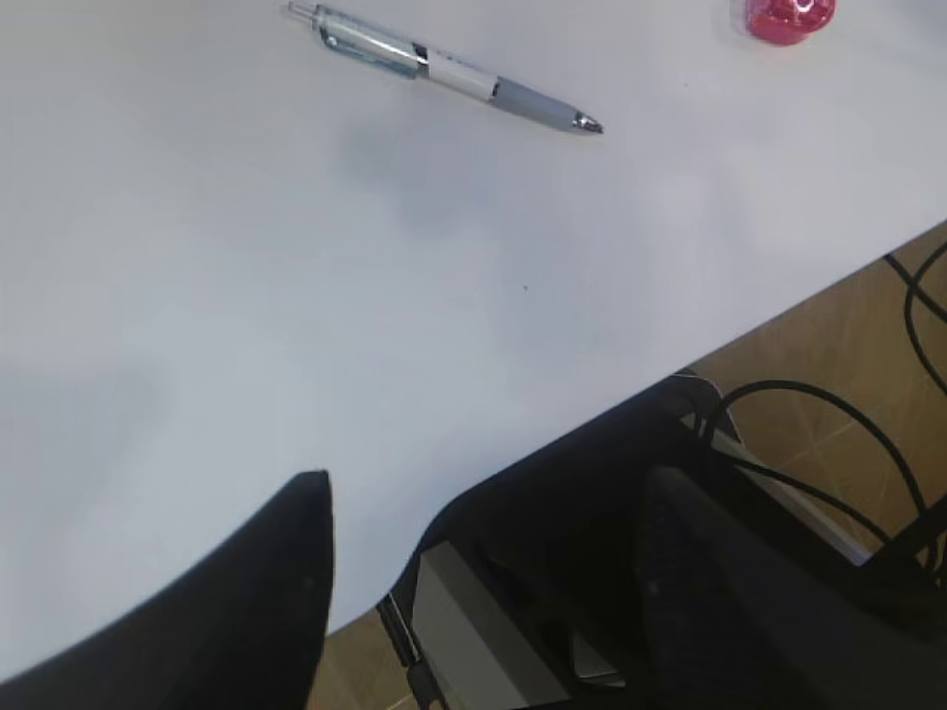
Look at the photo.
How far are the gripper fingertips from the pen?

10.4 inches

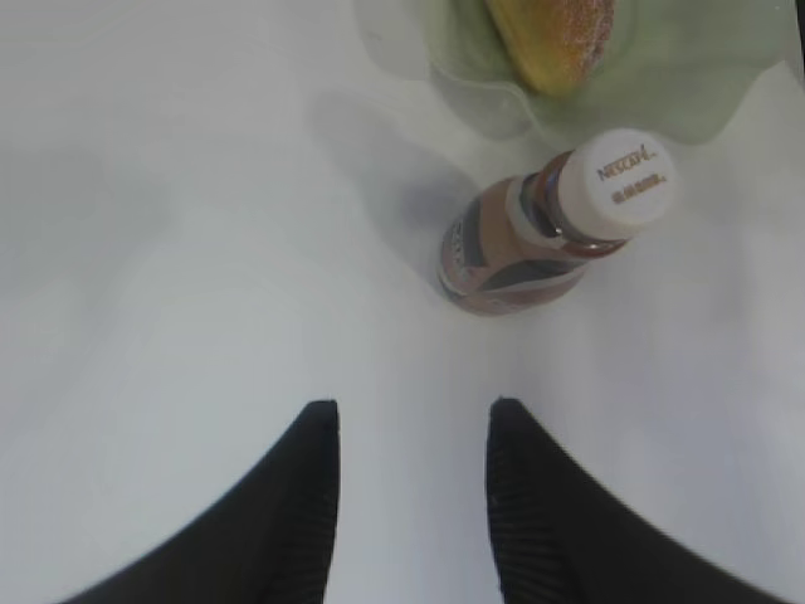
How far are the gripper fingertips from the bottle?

5.0 inches

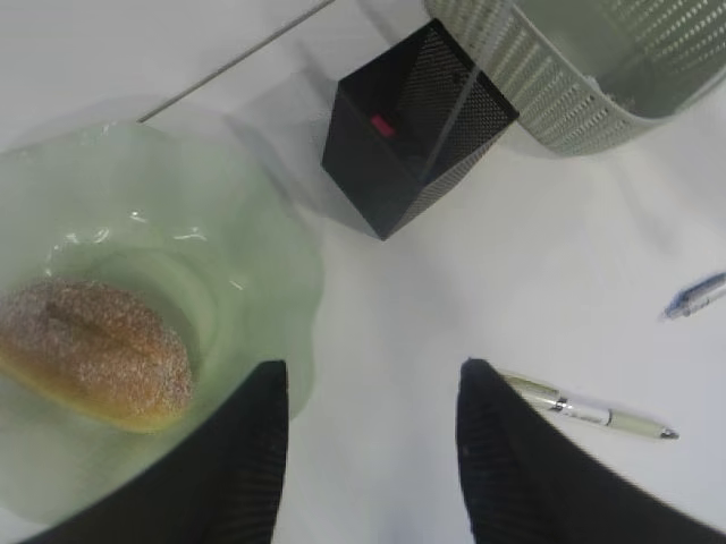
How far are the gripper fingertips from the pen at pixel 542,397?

11.5 inches

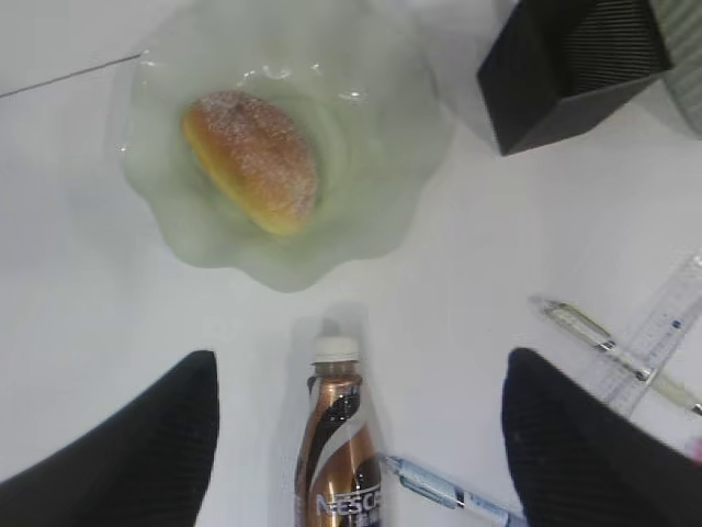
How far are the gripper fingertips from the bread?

10.1 inches

